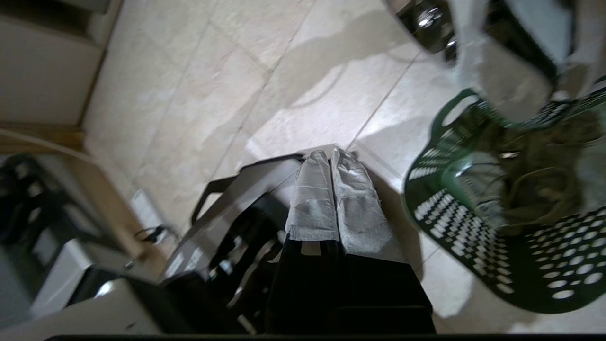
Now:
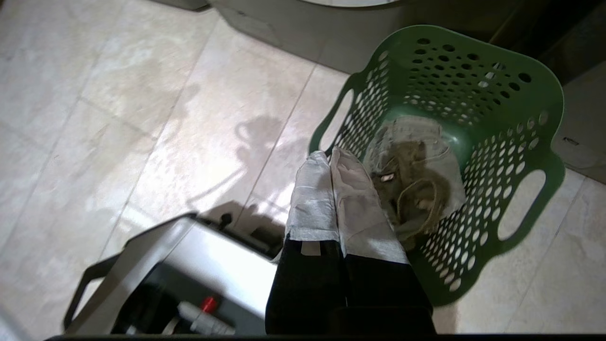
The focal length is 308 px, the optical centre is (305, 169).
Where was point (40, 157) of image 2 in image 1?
[176, 75]
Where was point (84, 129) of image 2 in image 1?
[211, 53]
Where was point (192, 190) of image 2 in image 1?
[298, 126]
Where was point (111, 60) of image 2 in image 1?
out of view
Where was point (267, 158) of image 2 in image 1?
[377, 108]
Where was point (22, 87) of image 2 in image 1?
[165, 8]
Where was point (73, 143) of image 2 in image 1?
[202, 65]
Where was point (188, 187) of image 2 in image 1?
[295, 123]
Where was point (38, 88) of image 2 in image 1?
[177, 10]
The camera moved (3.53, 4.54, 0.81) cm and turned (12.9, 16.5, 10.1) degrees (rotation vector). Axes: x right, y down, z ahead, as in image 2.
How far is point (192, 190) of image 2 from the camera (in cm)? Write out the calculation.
Match in image 1: (298, 126)
Lens distortion: small
Without the rotation = (298, 126) rotated by (-12.9, -16.5, -10.1) degrees = (205, 206)
Shift in y = 206 - 190 = 16 px
Pixels from centre = 206 - 169 = 37 px
Depth = (focal length * move down - pixels from centre * move ahead) / shift = (308 * 4.54 - 37 * 0.81) / 16 = (1398.32 - 29.97) / 16 = 1368.35 / 16 = 85.5 cm
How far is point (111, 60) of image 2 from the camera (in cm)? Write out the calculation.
Match in image 1: out of view, so can't triangulate
Estimated depth ~ 99.0 cm
